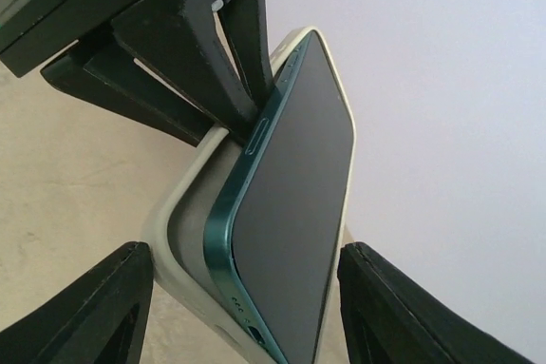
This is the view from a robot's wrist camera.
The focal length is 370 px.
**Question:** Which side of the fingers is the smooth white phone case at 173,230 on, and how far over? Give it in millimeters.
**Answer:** Just about 19 millimeters to the left.

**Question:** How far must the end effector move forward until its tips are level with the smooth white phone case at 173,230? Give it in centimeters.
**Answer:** 0.6 centimeters ahead.

